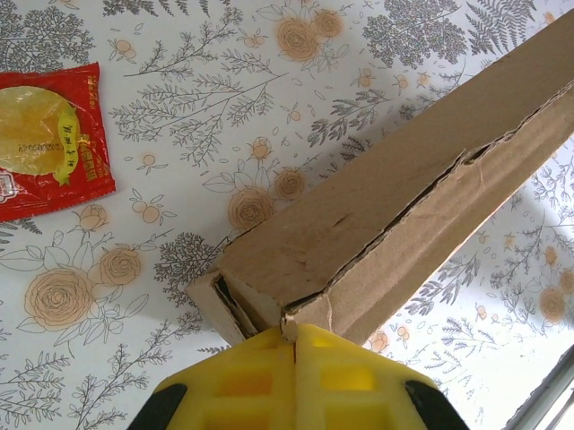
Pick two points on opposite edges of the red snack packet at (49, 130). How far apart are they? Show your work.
Real span ≈ 9.6 cm
Endpoints: (43, 73), (58, 210)
Span in the image = sqrt((58 - 43)^2 + (210 - 73)^2) = 138 px
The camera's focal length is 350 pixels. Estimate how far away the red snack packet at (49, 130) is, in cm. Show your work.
Distance from the camera = focal length * real span / span in the image = 350 * 9.6 / 138 = 24.3 cm
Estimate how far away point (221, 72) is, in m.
0.30
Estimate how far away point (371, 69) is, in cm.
35.6
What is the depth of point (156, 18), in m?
0.29
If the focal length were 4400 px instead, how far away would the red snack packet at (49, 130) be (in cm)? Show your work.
Distance from the camera = focal length * real span / span in the image = 4400 * 9.6 / 138 = 306.1 cm
